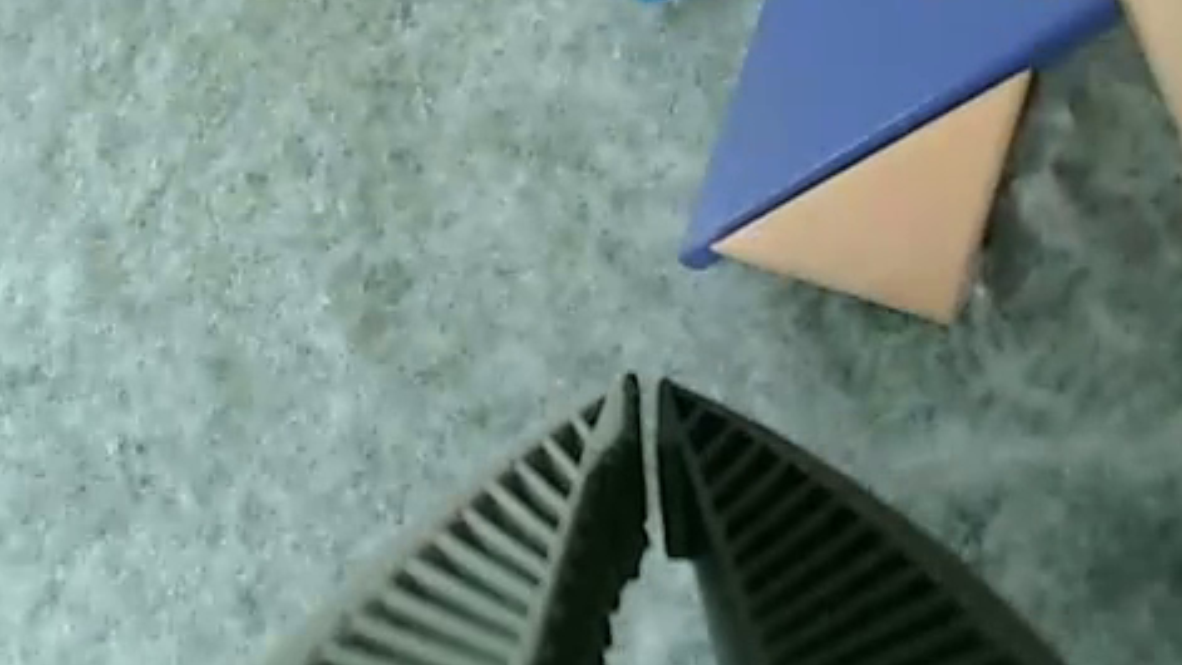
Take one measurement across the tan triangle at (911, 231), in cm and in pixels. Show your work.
Actual size: about 2.4 cm
Endpoints: (869, 156), (957, 313)
Size in pixels = sqrt((957 - 869)^2 + (313 - 156)^2) = 180 px
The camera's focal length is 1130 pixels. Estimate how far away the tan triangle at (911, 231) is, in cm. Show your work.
Distance = focal length * actual size / size in pixels = 1130 * 2.4 / 180 = 15.1 cm
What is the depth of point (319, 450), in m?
0.192
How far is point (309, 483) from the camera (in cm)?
19.1
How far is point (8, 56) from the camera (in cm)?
24.7
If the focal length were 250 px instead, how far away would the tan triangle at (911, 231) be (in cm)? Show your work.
Distance = focal length * actual size / size in pixels = 250 * 2.4 / 180 = 3.3 cm
